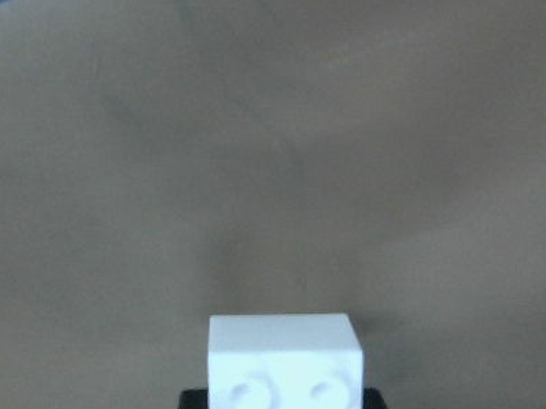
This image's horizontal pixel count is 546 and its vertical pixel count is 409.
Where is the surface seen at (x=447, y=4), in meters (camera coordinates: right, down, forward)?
(0.041, -0.047, 0.153)

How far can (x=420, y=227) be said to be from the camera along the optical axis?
166 mm

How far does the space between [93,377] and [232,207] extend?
0.208ft

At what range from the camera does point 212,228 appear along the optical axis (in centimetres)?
16.7

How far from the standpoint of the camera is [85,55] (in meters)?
0.157

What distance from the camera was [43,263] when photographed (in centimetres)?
17.0

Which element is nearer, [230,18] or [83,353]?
[230,18]

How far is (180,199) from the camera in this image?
0.165 metres

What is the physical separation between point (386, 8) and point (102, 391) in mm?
126

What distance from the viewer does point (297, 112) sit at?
0.159 m

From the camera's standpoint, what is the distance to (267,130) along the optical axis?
161mm

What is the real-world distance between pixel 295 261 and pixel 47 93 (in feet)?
0.251

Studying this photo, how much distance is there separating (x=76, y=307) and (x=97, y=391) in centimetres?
2.6

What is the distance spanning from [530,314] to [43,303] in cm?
12.9

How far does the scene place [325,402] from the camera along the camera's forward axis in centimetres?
13.7

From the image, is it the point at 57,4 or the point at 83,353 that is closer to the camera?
the point at 57,4

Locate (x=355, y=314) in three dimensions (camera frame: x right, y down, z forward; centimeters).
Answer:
(2.2, 2.9, 17.2)

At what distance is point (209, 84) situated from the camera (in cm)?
15.8

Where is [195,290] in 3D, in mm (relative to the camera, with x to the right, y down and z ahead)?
(-21, 23, 171)

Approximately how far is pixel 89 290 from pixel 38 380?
0.104 ft
